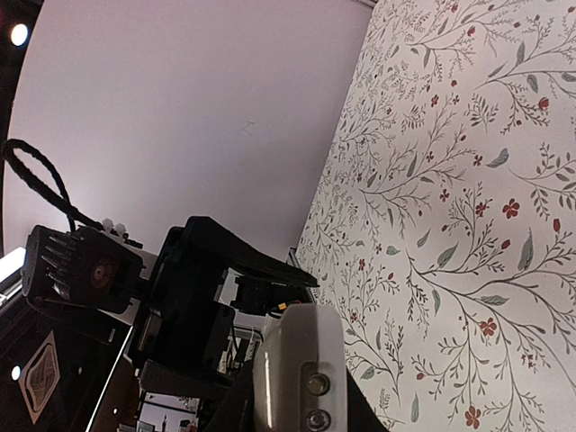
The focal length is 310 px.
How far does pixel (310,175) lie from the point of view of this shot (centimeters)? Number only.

80

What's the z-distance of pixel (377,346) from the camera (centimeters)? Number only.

34

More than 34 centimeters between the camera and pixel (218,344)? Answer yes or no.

no

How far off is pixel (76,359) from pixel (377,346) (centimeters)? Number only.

497

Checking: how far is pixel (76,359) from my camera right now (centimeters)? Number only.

348

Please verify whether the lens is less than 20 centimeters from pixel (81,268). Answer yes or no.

yes

